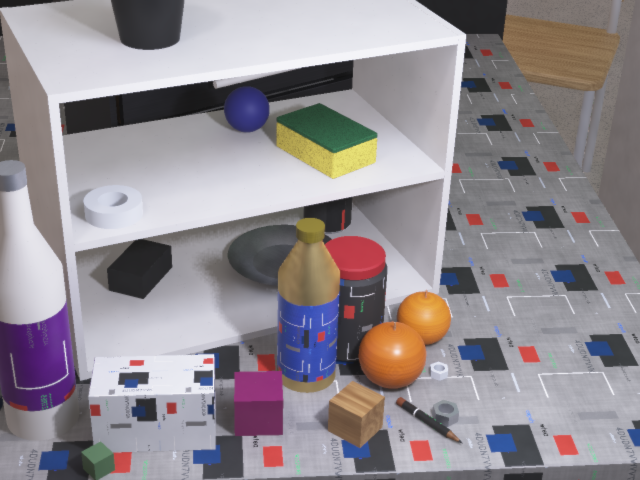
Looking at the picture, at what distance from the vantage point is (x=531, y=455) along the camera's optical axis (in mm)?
1121

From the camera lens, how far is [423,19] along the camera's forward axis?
1.223 meters

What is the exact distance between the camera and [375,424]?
1.134 metres

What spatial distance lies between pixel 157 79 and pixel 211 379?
12.03 inches

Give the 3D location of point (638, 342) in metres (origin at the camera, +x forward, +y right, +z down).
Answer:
(1.293, 0.383, 0.123)

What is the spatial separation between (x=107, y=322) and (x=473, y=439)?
45.3 centimetres

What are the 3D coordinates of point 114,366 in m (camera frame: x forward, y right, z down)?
(1.104, -0.211, 0.130)

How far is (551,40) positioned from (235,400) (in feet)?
7.336

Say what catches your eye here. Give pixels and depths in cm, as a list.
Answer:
- bottle (308, 311): 113.7 cm
- box (139, 268): 131.9 cm

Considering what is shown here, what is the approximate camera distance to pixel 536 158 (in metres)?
1.695

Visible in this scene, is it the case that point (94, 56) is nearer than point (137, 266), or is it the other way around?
point (94, 56)

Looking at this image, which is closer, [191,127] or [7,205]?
[7,205]

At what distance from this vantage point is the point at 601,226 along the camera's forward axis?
4.996 feet

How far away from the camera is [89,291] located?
1.334 m

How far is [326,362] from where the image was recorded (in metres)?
1.184

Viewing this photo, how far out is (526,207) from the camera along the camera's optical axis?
5.126 ft

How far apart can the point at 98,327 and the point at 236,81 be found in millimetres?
431

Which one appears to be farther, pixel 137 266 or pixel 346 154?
pixel 137 266
